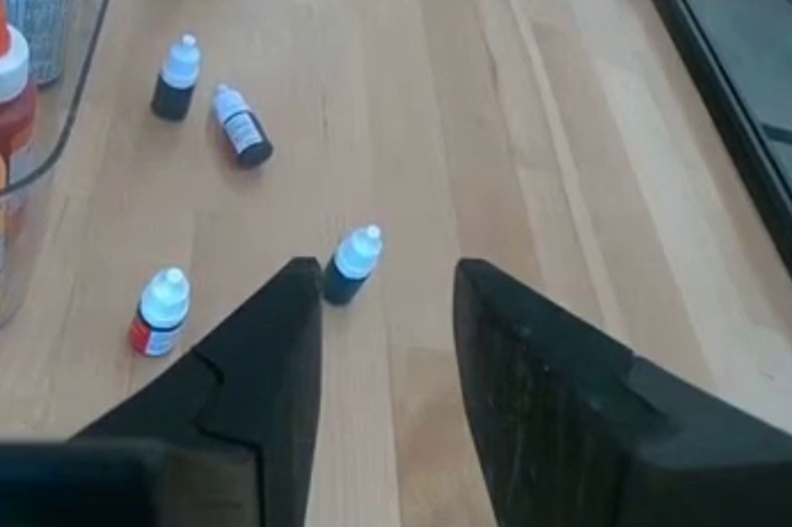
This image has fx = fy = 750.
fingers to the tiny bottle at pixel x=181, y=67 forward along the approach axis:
26 centimetres
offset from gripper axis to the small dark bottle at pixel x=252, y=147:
4 centimetres to the left / 6 centimetres down
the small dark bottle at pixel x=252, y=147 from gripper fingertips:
26 centimetres
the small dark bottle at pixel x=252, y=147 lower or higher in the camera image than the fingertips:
Higher
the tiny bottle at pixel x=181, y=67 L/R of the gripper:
Left
